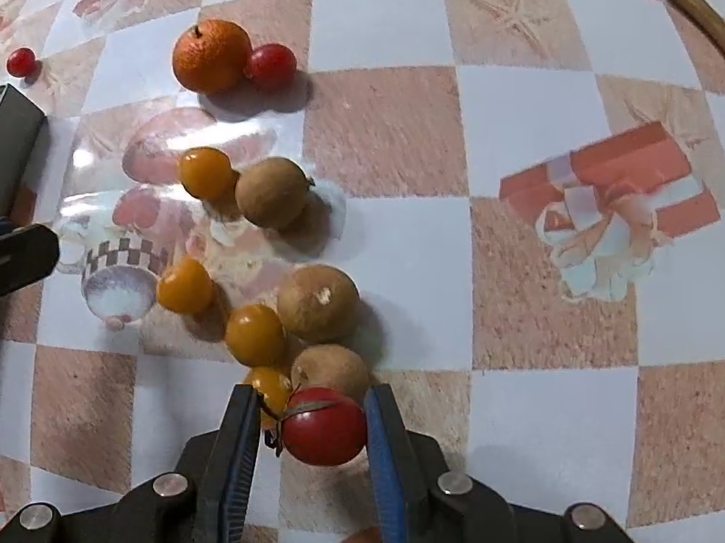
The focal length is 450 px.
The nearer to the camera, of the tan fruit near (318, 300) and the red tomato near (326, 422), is the red tomato.
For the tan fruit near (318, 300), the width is 2.6 cm.
